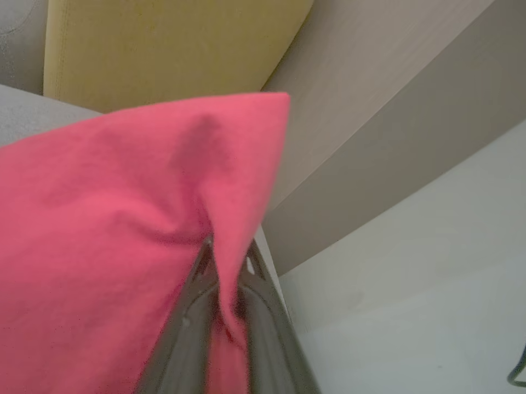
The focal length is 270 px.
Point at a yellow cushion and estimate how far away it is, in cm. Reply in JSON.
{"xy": [138, 52], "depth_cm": 33.9}
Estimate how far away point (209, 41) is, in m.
0.345
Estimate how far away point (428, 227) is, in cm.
42.8
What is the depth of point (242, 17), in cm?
33.0
